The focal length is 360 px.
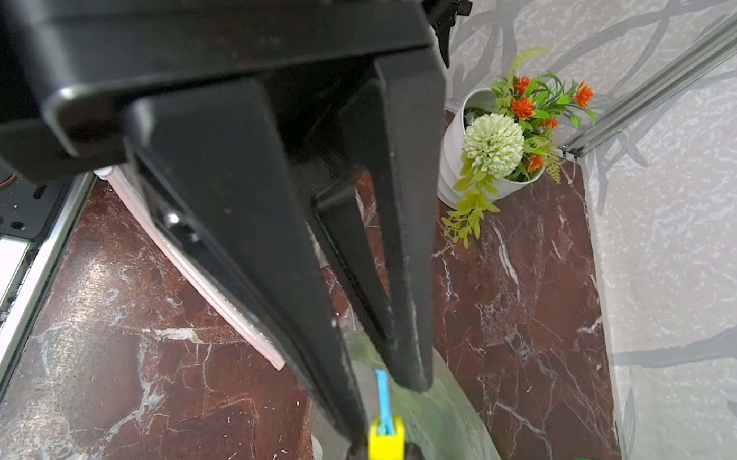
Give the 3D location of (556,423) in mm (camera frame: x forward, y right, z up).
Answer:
(457, 256, -245)

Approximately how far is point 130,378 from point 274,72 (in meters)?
0.36

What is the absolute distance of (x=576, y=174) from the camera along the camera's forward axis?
65.7 centimetres

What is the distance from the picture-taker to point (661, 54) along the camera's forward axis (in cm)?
55.2

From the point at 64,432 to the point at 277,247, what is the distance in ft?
1.21

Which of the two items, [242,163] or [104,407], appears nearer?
[242,163]

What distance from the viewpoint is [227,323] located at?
370 mm

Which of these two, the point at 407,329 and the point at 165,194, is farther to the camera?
the point at 407,329

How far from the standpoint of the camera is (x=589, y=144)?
69.0 centimetres

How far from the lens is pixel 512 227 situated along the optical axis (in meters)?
0.55

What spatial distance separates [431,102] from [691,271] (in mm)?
606

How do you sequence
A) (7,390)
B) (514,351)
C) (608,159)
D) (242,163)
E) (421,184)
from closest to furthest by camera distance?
(242,163)
(421,184)
(7,390)
(514,351)
(608,159)

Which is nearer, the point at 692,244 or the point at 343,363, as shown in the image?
the point at 343,363

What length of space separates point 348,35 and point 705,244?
2.054 feet

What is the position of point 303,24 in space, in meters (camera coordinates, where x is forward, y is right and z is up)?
(0.069, -0.012, 0.035)

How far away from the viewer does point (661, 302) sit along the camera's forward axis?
1.677ft

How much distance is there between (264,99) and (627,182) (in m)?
0.72

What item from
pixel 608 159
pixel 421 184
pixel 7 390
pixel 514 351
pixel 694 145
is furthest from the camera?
pixel 608 159

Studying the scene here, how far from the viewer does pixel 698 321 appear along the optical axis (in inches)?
18.16

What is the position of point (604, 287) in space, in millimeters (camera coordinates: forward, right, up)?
(594, 407, -93)

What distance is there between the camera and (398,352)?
0.326ft

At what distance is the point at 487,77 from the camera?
63.1 cm

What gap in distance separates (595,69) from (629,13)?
0.09 meters
